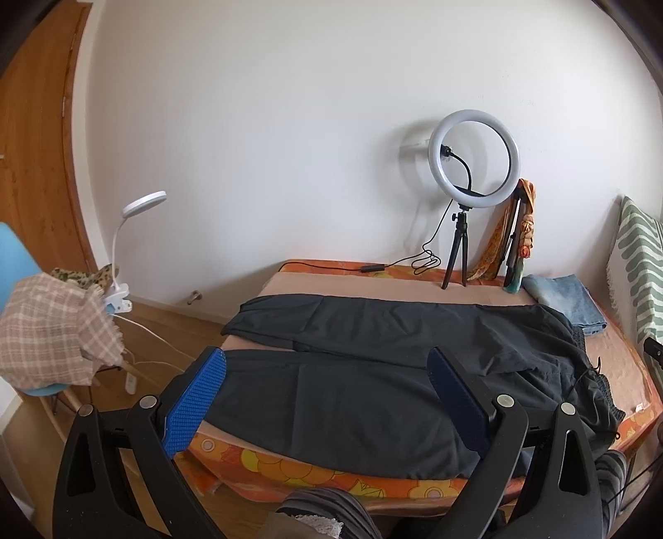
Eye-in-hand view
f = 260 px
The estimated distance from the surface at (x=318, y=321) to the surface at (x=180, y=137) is 31.8 inches.
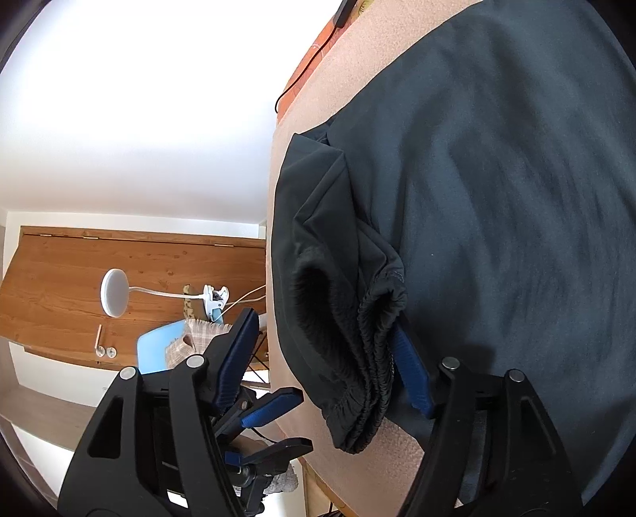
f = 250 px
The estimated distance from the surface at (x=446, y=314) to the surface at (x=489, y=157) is 3.0 inches.
